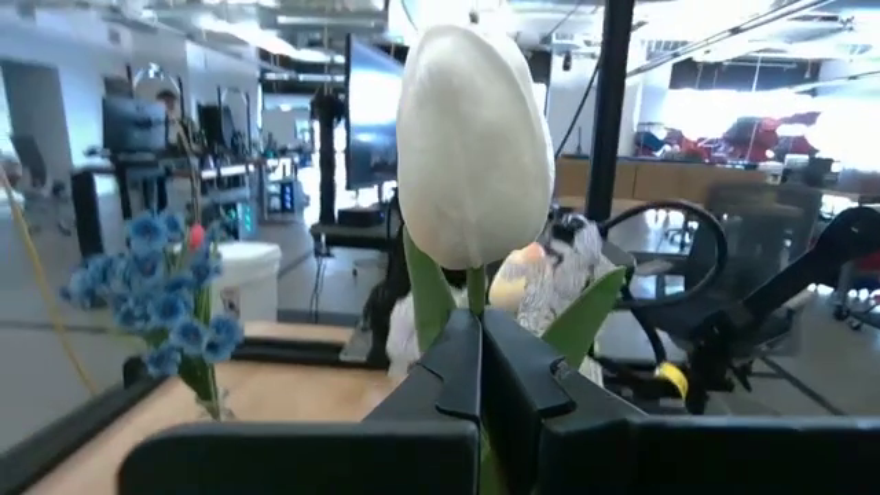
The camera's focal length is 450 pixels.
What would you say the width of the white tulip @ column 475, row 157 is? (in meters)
0.035 m

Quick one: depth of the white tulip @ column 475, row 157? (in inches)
3.9 in

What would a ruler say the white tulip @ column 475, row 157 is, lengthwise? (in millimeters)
53 mm

